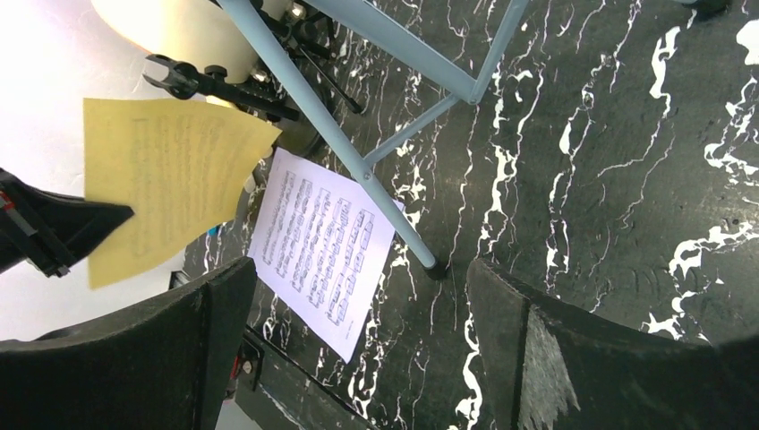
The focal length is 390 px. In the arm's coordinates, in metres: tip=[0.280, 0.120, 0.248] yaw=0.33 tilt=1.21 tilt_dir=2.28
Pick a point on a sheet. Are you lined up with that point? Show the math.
Sheet: at (322, 232)
Spot straight below the gripper: (566, 276)
Gap right in the image ≈ -0.313 m
Gap up in the image ≈ 0.070 m
Image right, in the arm's axes = (cos(yaw), sin(yaw)) = (cos(0.33), sin(0.33)) = (0.946, 0.324)
Image up, in the arm's axes = (-sin(yaw), cos(yaw)) = (-0.324, 0.946)
Move = gap right × image right + gap up × image up = -0.313 × (0.946, 0.324) + 0.070 × (-0.324, 0.946) = (-0.319, -0.035) m
Target = tip + move = (0.280, 0.120) + (-0.319, -0.035) = (-0.039, 0.085) m
Length of the move = √((-0.319)² + (-0.035)²) = 0.321 m
Lined up (within 0.02 m)? 0.321 ≥ 0.02, so no
